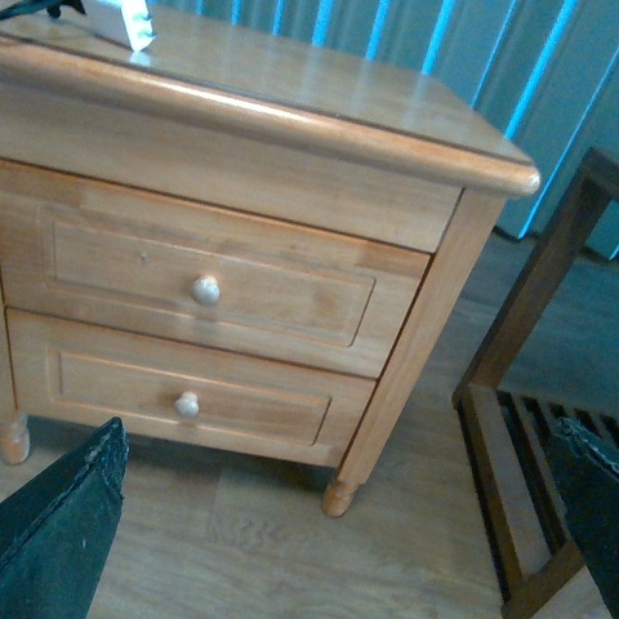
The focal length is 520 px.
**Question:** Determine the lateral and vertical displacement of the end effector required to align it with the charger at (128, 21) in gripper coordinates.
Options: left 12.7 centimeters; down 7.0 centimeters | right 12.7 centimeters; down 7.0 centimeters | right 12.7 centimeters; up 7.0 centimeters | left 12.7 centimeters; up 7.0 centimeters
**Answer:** left 12.7 centimeters; up 7.0 centimeters

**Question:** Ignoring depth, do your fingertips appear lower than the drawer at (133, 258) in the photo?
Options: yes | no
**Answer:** yes

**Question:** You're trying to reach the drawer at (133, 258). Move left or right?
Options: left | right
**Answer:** left

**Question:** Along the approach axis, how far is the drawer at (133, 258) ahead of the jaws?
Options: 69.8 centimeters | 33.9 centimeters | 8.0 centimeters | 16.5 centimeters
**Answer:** 33.9 centimeters

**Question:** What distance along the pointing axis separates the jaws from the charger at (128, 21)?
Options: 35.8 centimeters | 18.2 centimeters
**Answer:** 35.8 centimeters

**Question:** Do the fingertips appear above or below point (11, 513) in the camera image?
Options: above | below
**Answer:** above

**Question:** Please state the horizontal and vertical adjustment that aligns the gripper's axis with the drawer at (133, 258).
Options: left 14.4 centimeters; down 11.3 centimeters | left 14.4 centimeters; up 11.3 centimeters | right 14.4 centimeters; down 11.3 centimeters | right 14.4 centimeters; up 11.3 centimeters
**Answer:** left 14.4 centimeters; down 11.3 centimeters

